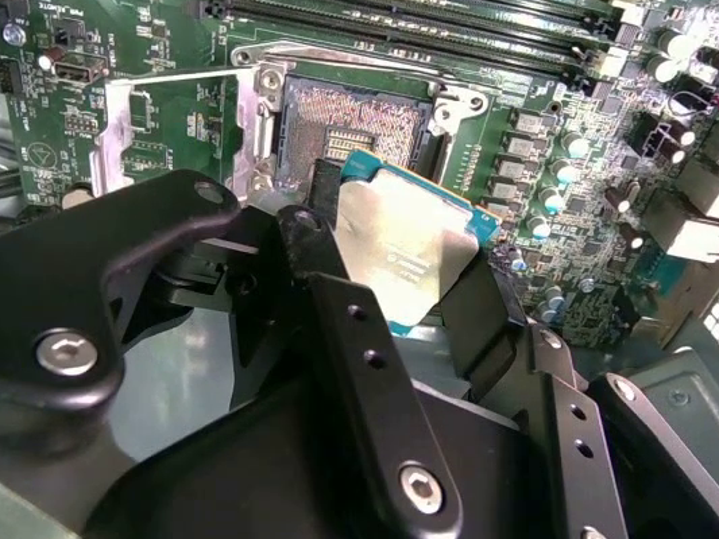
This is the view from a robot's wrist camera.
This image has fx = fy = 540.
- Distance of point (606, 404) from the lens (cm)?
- 10.6 centimetres
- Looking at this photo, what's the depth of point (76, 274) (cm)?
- 7.4 centimetres
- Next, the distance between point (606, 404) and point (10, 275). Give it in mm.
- 105 millimetres
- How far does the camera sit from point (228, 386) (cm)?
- 23.0 centimetres
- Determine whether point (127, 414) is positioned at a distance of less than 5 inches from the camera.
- no
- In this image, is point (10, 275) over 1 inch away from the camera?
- yes
